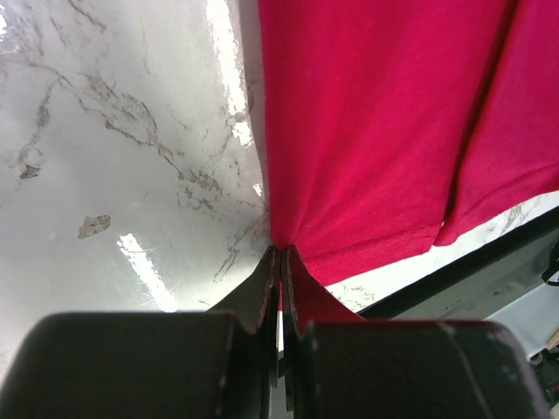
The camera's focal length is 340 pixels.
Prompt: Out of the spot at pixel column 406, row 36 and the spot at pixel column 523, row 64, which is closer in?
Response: That's the spot at pixel column 406, row 36.

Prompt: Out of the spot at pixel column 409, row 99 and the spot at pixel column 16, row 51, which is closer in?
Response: That's the spot at pixel column 16, row 51.

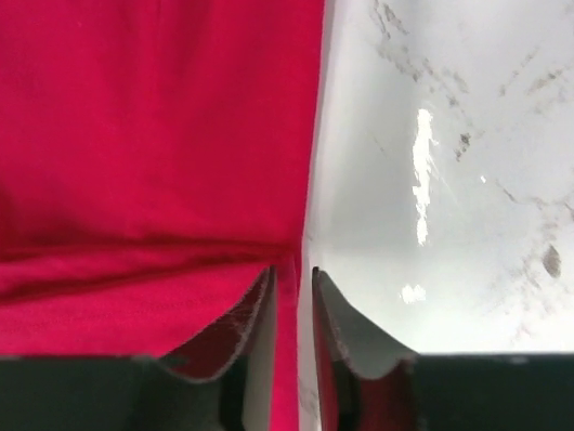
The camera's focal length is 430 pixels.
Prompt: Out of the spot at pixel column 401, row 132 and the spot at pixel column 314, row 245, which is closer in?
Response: That's the spot at pixel column 401, row 132.

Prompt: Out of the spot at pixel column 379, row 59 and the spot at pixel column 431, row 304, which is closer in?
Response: That's the spot at pixel column 379, row 59.

